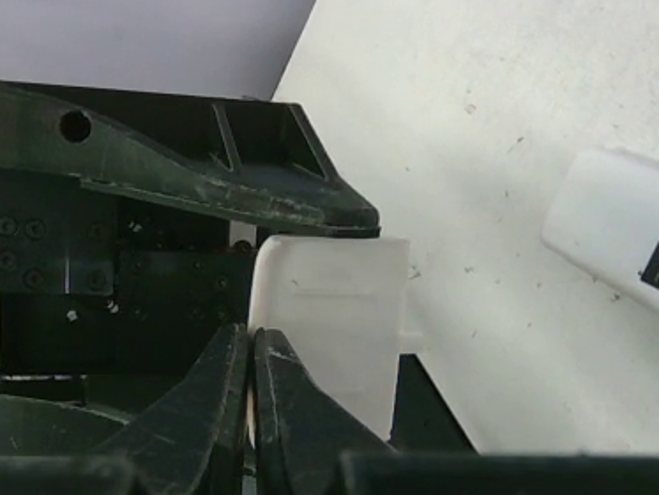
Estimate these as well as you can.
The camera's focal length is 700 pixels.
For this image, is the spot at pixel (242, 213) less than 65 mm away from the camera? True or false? false
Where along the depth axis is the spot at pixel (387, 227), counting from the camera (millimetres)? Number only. 499
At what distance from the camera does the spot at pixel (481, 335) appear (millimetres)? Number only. 400
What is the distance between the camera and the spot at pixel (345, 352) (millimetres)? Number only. 152
